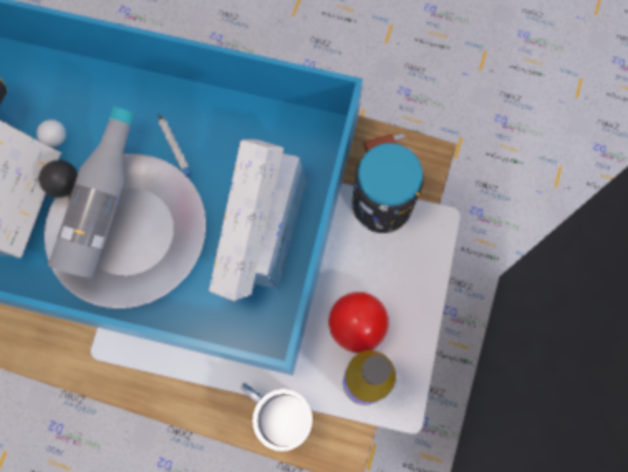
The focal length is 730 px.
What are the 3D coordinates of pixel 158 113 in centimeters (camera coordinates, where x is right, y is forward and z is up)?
(-23.4, 109.2, 18.5)

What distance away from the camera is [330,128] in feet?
3.579

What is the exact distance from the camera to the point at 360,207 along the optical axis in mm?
984

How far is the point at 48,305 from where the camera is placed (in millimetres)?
909

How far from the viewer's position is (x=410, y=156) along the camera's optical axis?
928 mm

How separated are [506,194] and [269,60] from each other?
3.238ft

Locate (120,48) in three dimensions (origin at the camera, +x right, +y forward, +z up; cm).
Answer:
(-28.5, 106.7, 27.6)

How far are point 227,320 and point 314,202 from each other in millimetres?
208

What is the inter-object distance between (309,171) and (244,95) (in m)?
0.159

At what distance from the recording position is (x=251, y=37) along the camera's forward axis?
192.3 cm

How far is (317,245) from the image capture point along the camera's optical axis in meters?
0.925

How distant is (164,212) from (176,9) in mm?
1073

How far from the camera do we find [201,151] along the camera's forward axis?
1.084 meters

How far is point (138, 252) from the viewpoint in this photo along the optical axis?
1.041 metres
